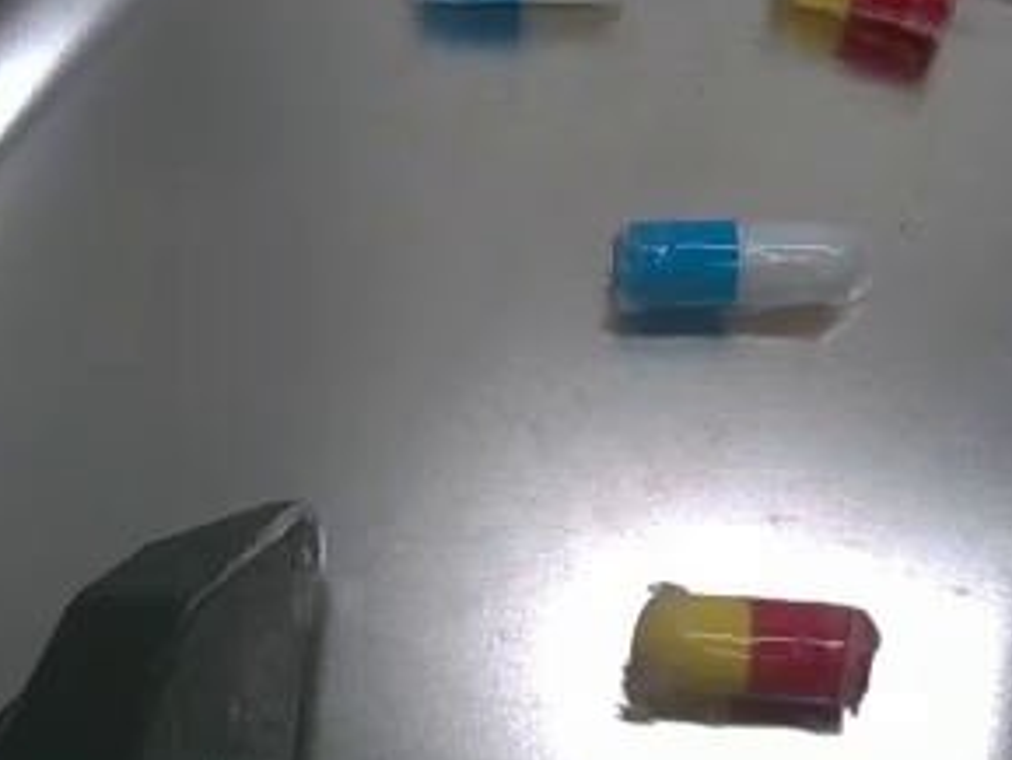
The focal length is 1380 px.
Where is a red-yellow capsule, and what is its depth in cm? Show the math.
Pixel: (751, 646)
Opposite edges: (629, 651), (870, 665)
Apparent size = √((870 - 629)² + (665 - 651)²) = 241 px
Real size ≈ 1.8 cm
Distance = focal length · real size / apparent size = 1380 · 1.8 / 241 = 10.3 cm
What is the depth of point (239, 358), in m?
0.12
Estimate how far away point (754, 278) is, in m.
0.12
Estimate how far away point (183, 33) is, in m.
0.13
